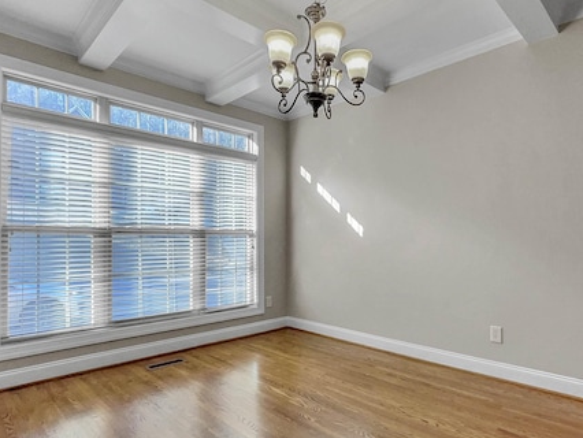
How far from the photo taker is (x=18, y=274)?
3147 millimetres

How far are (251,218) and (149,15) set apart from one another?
8.40 ft

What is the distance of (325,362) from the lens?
11.5ft

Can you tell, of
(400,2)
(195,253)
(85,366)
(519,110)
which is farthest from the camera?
(195,253)

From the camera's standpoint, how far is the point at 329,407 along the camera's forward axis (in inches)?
100.0

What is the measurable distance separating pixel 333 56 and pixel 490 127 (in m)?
1.73

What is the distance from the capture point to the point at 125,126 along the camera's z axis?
3.75 m

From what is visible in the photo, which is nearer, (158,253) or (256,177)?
(158,253)

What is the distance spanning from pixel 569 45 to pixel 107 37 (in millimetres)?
3496

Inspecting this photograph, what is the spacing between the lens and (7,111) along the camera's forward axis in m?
3.12

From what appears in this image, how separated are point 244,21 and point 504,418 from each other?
3221mm

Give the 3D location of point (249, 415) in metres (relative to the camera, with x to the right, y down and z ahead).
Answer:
(-0.26, 1.28, 2.46)

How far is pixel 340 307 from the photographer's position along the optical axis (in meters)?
4.28

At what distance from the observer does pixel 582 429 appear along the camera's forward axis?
2.11 metres

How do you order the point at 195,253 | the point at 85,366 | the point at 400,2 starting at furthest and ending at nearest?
the point at 195,253
the point at 85,366
the point at 400,2

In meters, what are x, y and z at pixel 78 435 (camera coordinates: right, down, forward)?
(-1.23, 1.27, 2.29)

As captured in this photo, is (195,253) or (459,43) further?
(195,253)

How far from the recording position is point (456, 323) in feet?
10.6

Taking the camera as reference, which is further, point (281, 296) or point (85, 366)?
point (281, 296)

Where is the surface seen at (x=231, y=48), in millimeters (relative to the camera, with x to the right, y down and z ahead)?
(-517, -1536, 3400)

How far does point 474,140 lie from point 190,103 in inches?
116

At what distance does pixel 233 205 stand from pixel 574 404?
3.72 m

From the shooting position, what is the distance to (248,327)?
454 centimetres
